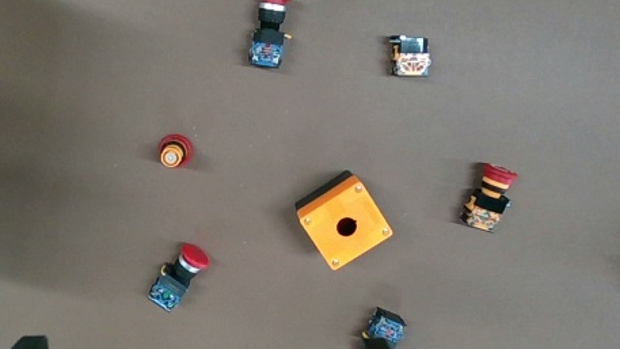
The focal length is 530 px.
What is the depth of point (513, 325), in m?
0.67
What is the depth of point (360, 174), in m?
0.62
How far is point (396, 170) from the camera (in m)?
0.62
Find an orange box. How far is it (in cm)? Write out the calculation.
Location: (339, 213)
Edges: (312, 239), (371, 201)
Size in pixels = √((371 - 312)² + (239 - 201)²) = 70 px
Physical size ≈ 7.6 cm
Distance = focal length × physical size / size in pixels = 530 × 7.6 / 70 = 57.5 cm
